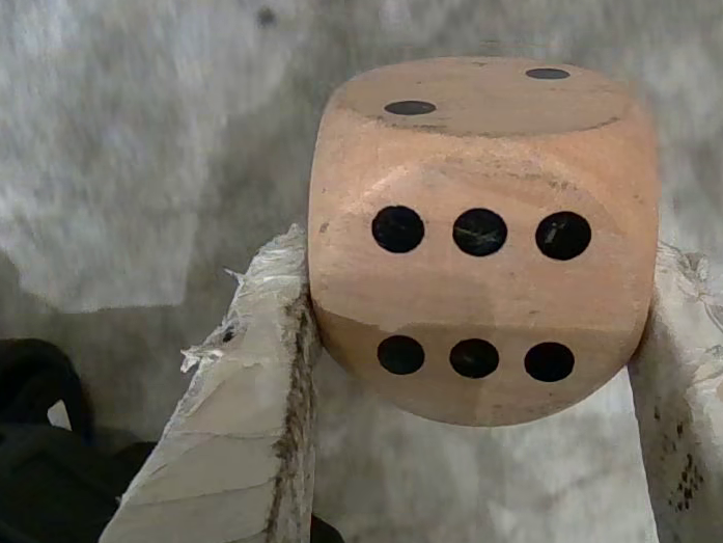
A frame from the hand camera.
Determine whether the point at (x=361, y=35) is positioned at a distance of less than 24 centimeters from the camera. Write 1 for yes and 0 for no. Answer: 0
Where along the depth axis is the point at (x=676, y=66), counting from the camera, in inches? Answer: 16 inches or so.
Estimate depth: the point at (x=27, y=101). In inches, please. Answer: It's about 20 inches away.
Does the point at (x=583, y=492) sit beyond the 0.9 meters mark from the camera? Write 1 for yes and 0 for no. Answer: 0
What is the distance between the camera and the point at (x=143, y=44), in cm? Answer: It's roughly 48 centimeters from the lens.
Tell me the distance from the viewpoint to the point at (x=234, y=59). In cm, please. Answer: That's 47 centimeters.
